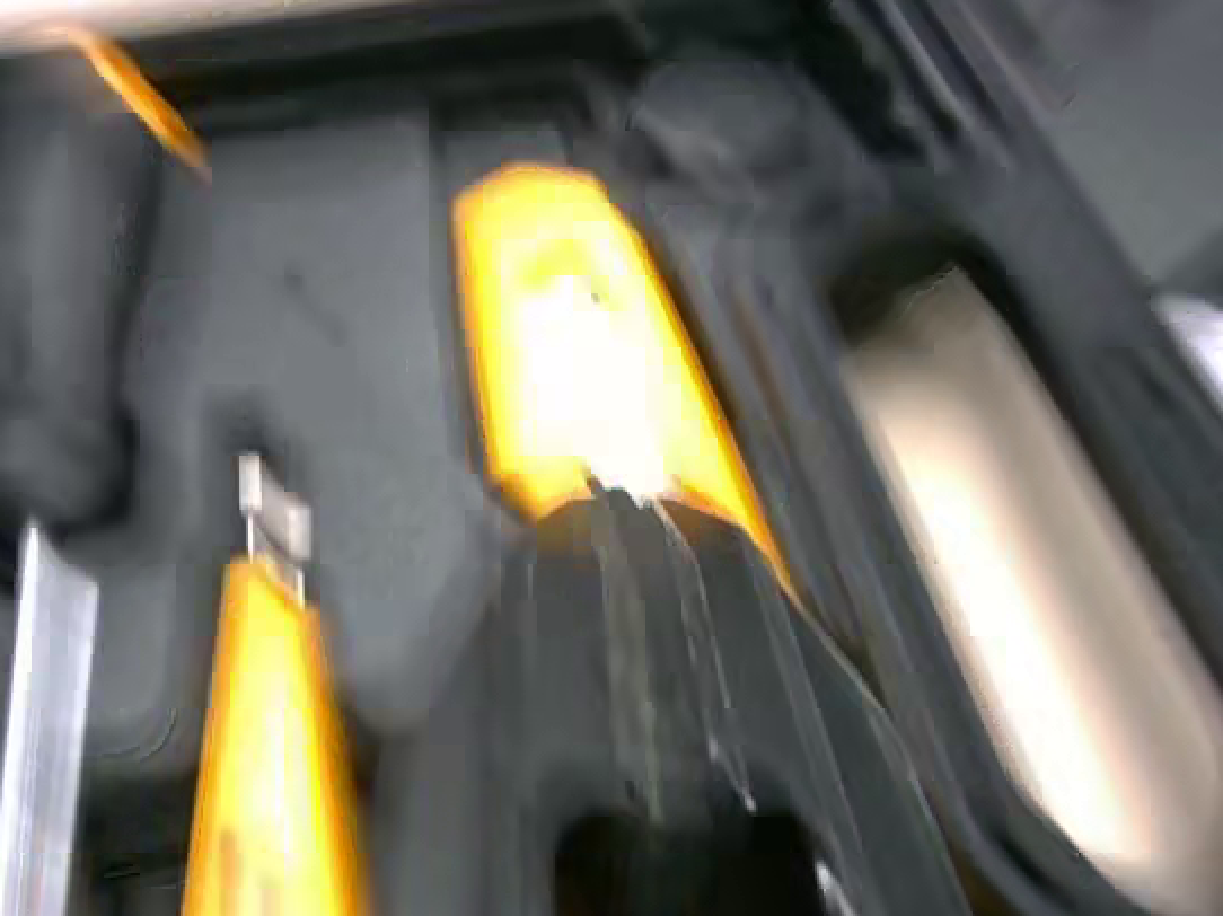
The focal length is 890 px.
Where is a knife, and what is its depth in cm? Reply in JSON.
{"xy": [572, 371], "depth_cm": 9.8}
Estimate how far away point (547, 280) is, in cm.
10.7
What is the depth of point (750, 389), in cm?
10.0
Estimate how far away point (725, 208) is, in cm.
11.8
